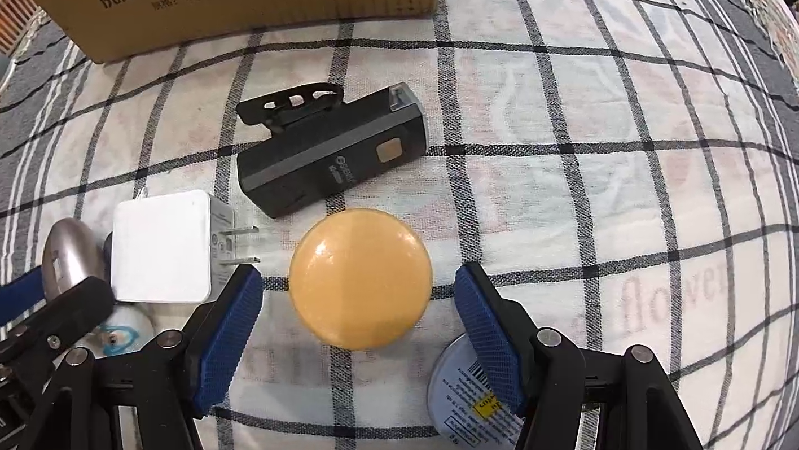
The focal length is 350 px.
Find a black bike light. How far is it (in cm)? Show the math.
Location: (332, 156)
Endpoints: (237, 166), (422, 113)
Size in pixels = √((422 − 237)² + (166 − 113)²) = 192 px
Physical size ≈ 6.8 cm
Distance = focal length × physical size / size in pixels = 350 × 6.8 / 192 = 12.4 cm
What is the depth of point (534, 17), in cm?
16.2
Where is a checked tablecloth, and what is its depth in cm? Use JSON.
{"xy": [576, 71], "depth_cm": 14.7}
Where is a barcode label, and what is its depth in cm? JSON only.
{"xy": [464, 404], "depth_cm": 9.2}
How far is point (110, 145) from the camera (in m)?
0.17
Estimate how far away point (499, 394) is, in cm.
7.2
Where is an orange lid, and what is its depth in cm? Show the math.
Location: (360, 277)
Endpoints: (309, 330), (411, 228)
Size in pixels = √((411 − 309)² + (330 − 228)²) = 144 px
Physical size ≈ 4.0 cm
Distance = focal length × physical size / size in pixels = 350 × 4.0 / 144 = 9.7 cm
